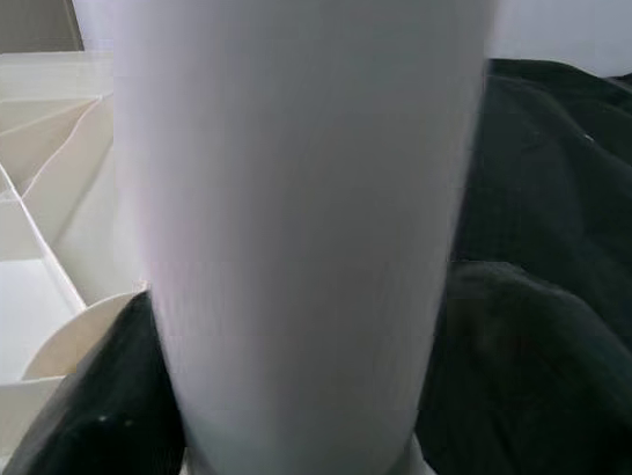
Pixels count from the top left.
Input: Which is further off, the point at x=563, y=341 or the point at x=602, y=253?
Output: point at x=602, y=253
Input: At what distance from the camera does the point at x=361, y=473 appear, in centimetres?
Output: 6.2
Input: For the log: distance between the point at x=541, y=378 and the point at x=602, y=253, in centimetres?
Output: 19.6
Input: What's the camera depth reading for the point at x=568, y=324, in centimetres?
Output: 6.5
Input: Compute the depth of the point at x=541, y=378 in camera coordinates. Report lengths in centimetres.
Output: 6.5
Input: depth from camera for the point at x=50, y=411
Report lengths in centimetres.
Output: 5.5
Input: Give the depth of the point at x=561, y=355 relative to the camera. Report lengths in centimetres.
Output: 6.3
